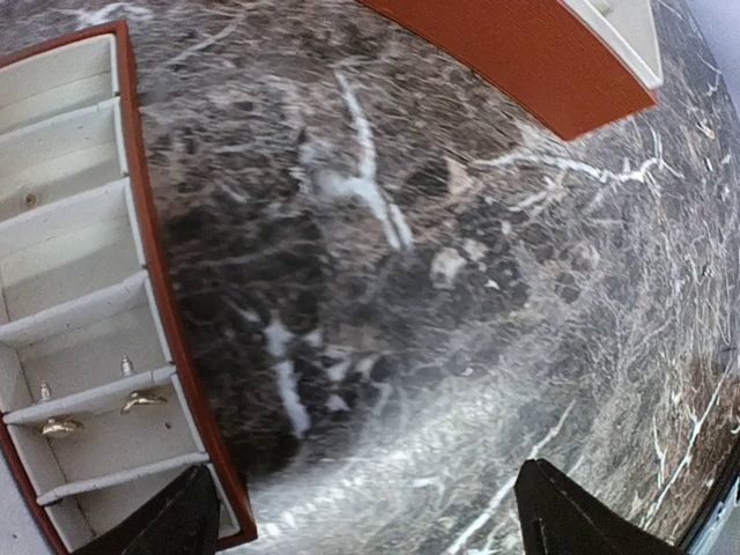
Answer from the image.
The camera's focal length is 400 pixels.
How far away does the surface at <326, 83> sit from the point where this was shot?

The camera is 13.2 cm from the surface at <326, 83>.

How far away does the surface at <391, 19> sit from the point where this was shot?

The camera is 14.4 cm from the surface at <391, 19>.

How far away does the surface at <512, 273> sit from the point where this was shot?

The camera is 15.6 cm from the surface at <512, 273>.

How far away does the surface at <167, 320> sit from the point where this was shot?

The camera is 8.6 cm from the surface at <167, 320>.

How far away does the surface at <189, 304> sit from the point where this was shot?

The camera is 11.2 cm from the surface at <189, 304>.

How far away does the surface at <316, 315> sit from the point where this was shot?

The camera is 12.6 cm from the surface at <316, 315>.

